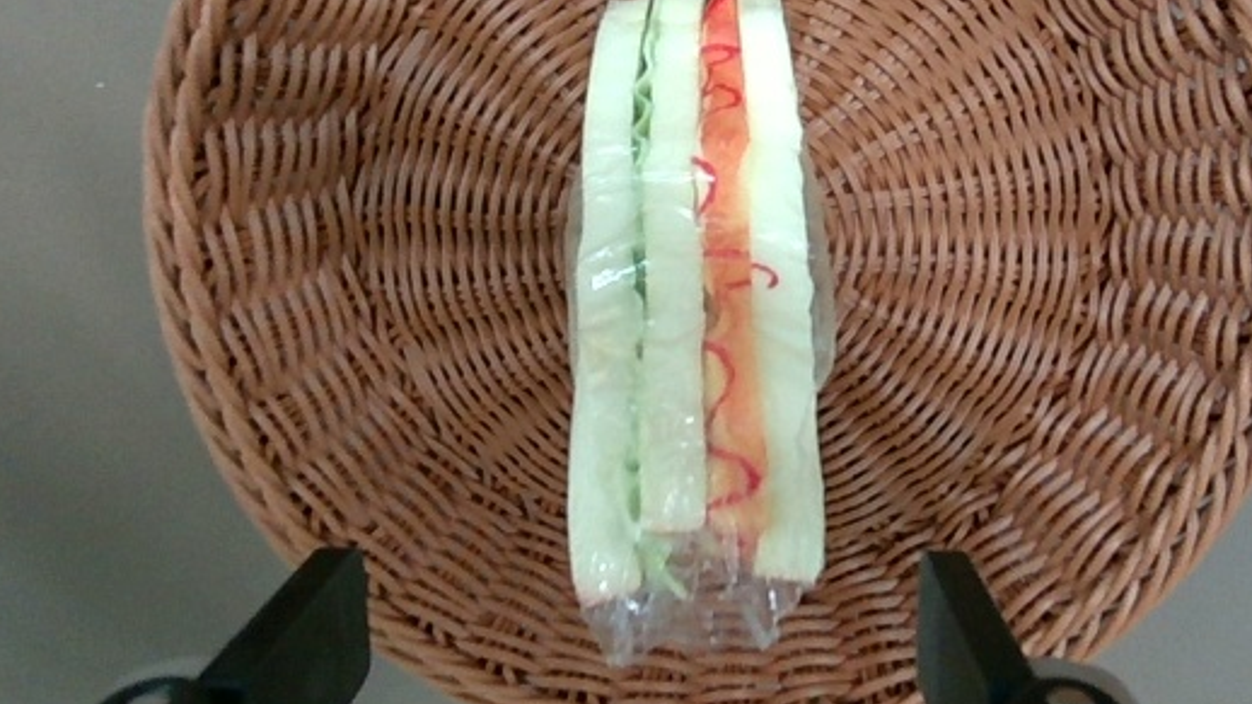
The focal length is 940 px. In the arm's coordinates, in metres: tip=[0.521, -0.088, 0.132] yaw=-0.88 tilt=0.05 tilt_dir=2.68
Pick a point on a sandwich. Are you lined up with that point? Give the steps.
Sandwich: at (694, 315)
Spot straight below the gripper: (659, 523)
Offset right in the picture ≈ 0.007 m
Offset up in the picture ≈ 0.036 m
Picture right, in the arm's axes = (cos(yaw), sin(yaw)) = (cos(-0.88), sin(-0.88)) = (0.637, -0.771)
Picture up, in the arm's axes = (-sin(yaw), cos(yaw)) = (0.771, 0.637)
Move = offset right * picture right + offset up * picture up = 0.007 * (0.637, -0.771) + 0.036 * (0.771, 0.637) = (0.032, 0.018) m
Target = tip + move = (0.521, -0.088) + (0.032, 0.018) = (0.553, -0.070) m
Length of the move = sqrt(0.032^2 + 0.018^2) = 0.037 m
Lined up (within 0.02 m)? 0.037 >= 0.02, so no
